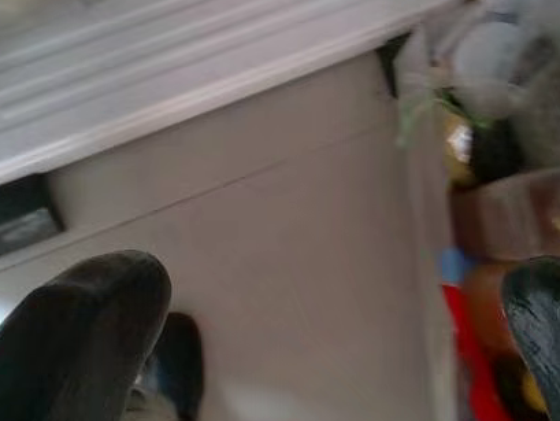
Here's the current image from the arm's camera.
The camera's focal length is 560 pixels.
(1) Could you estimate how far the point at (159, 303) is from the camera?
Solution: Approximately 3.9 inches.
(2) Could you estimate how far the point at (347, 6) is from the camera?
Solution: Approximately 22.8 inches.
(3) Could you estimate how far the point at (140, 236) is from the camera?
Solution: Approximately 25.2 inches.
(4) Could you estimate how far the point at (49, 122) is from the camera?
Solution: Approximately 21.7 inches.
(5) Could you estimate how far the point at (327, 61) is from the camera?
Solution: Approximately 25.1 inches.
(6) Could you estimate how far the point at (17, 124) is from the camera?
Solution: Approximately 21.5 inches.
